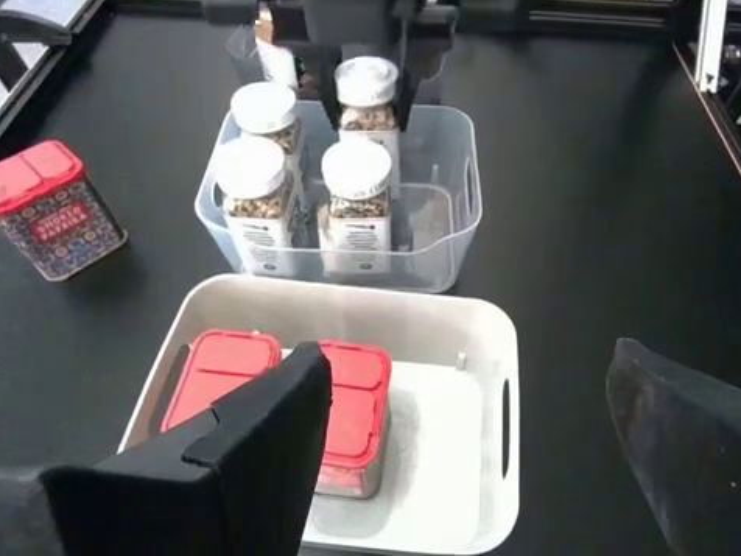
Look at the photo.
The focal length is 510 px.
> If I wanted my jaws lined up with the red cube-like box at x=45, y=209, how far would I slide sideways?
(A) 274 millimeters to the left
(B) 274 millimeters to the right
A
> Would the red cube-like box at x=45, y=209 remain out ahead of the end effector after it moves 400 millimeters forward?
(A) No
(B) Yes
A
